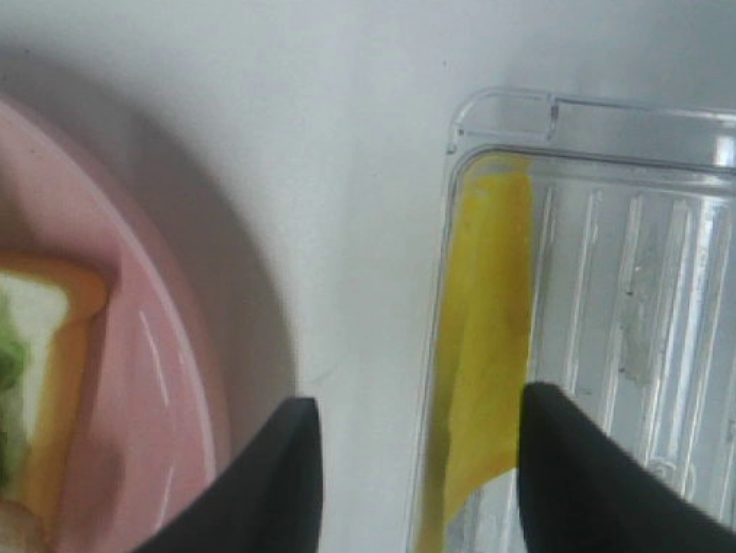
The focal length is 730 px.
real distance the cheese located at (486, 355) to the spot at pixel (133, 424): 102 mm.
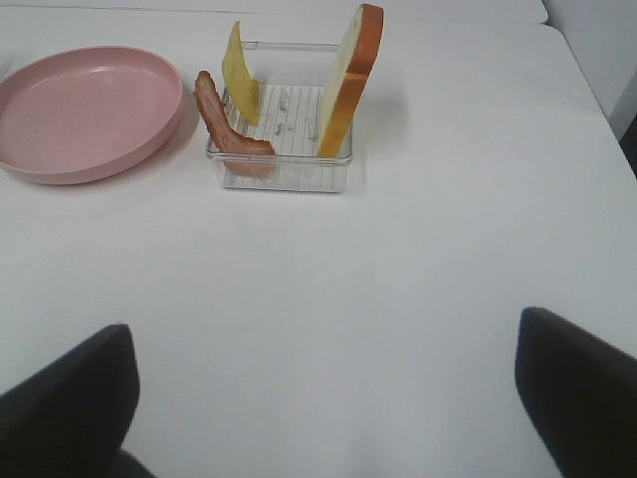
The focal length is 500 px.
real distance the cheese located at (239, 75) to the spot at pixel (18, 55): 310 mm.
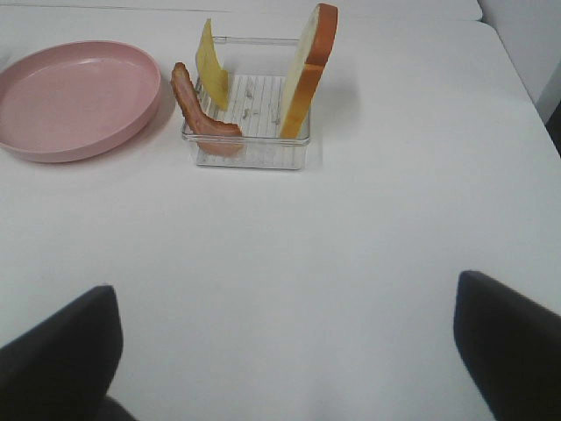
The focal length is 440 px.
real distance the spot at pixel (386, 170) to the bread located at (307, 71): 139 mm.
